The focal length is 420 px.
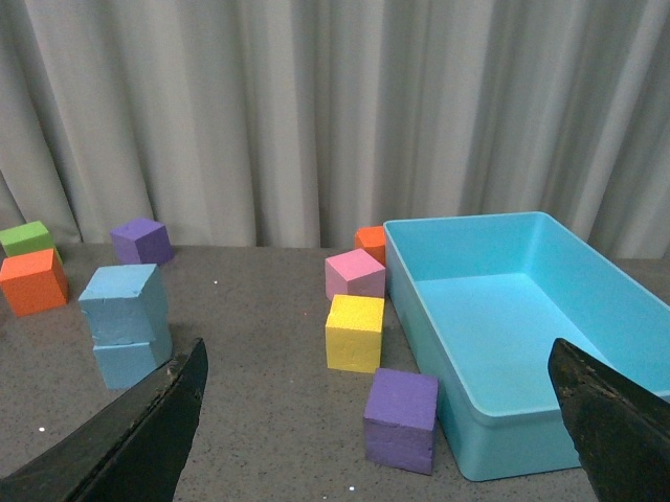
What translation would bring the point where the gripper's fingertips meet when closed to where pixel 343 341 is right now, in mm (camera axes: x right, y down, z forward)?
(1, 69, 349)

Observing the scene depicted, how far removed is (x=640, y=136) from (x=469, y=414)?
56.4 centimetres

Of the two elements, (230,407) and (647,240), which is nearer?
(230,407)

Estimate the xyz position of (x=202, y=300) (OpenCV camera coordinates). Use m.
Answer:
(-0.189, 0.063, 0.591)

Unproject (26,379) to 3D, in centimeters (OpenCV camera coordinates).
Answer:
(-34.9, 13.9, 46.6)

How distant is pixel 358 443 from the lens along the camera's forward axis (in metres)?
0.39

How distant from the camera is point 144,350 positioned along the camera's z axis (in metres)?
0.43

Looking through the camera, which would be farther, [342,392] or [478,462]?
[342,392]

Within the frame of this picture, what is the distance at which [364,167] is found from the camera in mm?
665

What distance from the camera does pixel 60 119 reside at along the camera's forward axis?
2.088 feet

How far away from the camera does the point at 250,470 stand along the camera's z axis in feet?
1.21

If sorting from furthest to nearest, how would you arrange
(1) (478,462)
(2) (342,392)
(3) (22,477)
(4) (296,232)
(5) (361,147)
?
(4) (296,232) → (5) (361,147) → (2) (342,392) → (1) (478,462) → (3) (22,477)

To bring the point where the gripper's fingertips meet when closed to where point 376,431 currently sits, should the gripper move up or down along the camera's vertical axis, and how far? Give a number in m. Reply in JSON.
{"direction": "down", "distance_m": 0.127}

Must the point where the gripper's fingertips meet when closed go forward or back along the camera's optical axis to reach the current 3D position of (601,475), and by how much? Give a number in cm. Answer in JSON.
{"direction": "back", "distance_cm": 1.8}

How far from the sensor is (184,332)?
0.53m

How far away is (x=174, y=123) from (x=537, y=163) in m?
0.55

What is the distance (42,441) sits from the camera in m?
0.40

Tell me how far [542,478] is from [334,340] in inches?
8.96

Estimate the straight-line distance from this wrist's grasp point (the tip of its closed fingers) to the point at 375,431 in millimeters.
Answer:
284

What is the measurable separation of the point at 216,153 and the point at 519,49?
18.56 inches

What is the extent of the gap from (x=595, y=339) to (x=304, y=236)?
0.45 meters

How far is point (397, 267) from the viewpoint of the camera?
1.696ft

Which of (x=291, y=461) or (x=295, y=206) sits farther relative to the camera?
(x=295, y=206)

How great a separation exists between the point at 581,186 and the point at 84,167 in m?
0.78

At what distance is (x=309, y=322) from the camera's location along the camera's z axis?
0.55 m

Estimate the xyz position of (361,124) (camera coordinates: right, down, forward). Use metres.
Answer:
(0.040, -0.201, 0.636)

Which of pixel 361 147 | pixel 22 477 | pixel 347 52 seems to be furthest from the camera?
pixel 361 147
